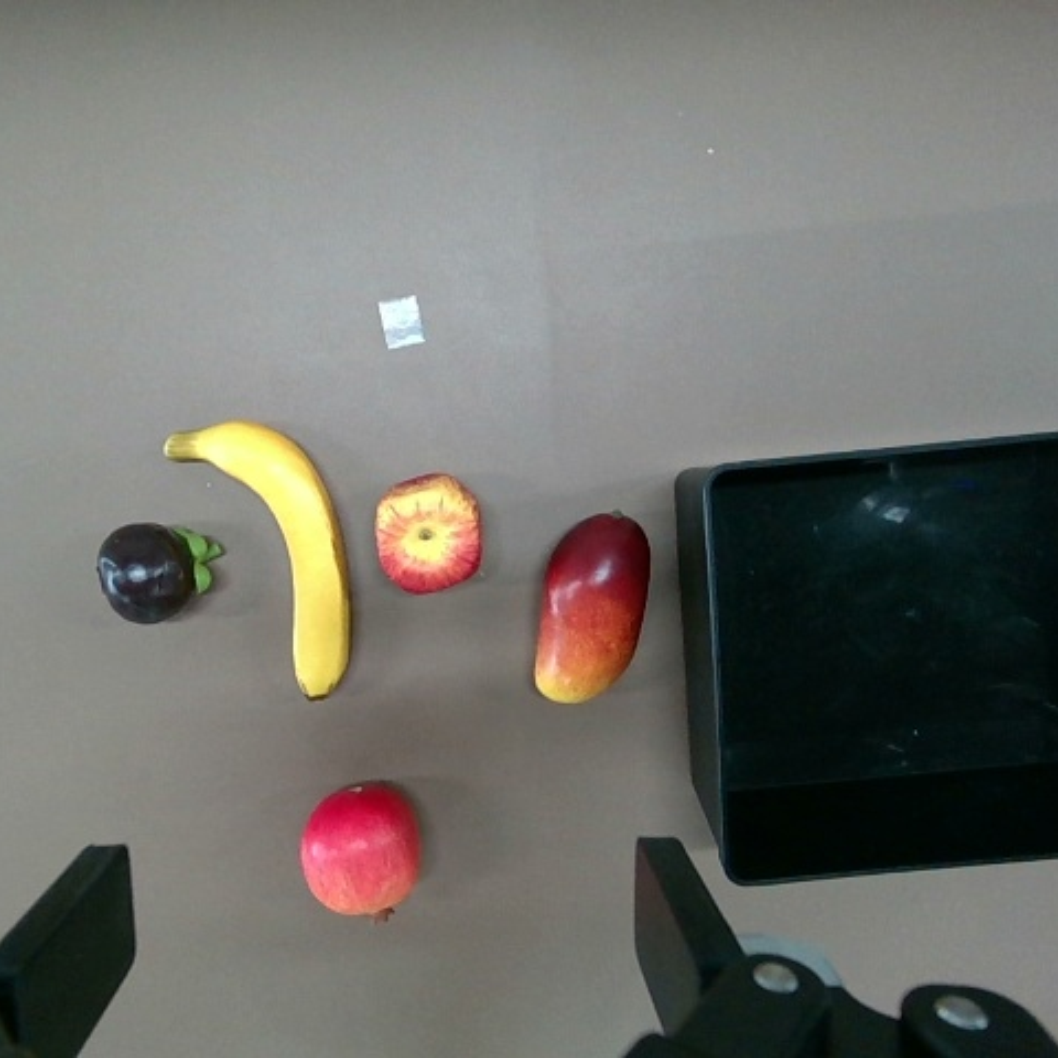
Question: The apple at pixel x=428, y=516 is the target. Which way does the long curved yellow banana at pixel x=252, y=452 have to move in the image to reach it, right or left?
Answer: right

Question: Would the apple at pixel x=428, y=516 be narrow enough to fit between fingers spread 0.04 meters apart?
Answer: nope

